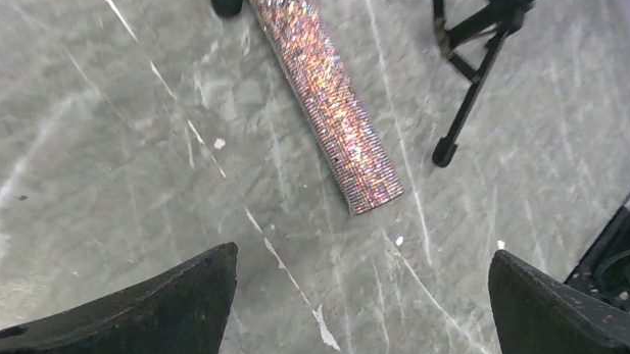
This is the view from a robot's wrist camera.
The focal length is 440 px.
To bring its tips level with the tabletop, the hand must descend 5.5 in.
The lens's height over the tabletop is 10.6 in.
